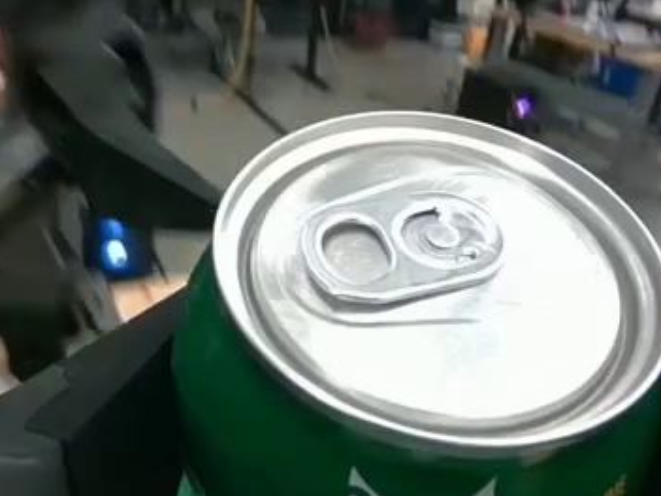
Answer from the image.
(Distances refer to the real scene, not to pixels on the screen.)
Distance from point (475, 400) to point (313, 163)? A rough figure will do. Answer in a sentence.
Answer:
It comes to 4 centimeters.
Is point (518, 208) or is point (40, 123) the farther one from the camera? Answer in a sentence.
Answer:
Point (40, 123) is more distant.
Is the distance from the camera to point (70, 481) smaller than the distance from the camera to point (313, 163)? Reply YES or NO.
Answer:
YES
